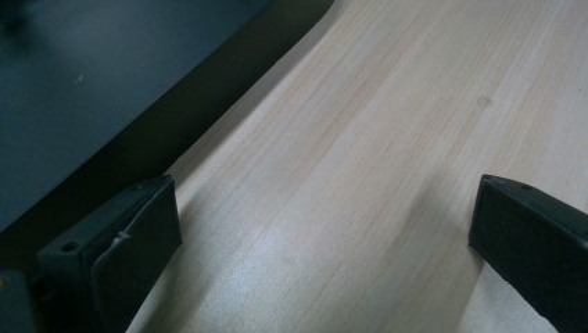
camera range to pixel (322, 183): 10.5 centimetres
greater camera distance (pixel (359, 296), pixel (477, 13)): pixel (477, 13)
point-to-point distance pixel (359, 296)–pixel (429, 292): 2.1 centimetres
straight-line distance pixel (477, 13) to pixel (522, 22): 2.1 centimetres
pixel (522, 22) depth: 14.4 centimetres
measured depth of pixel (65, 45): 13.0 centimetres
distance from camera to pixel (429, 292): 9.1 centimetres
